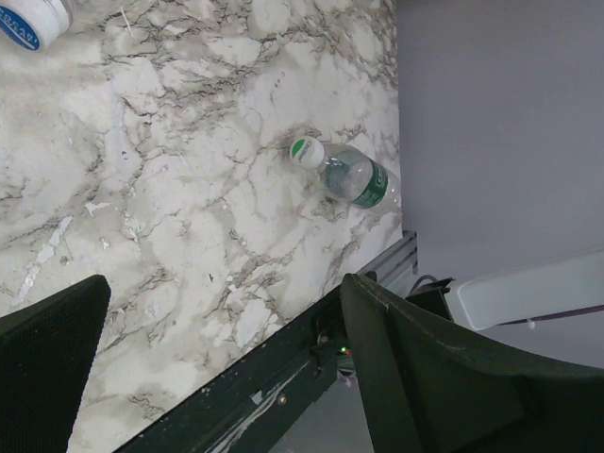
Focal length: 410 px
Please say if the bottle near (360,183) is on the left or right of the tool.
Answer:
Right
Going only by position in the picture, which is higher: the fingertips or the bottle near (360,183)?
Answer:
The bottle near (360,183)
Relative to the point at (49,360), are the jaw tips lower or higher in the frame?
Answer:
Higher
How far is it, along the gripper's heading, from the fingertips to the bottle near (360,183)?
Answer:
266 mm
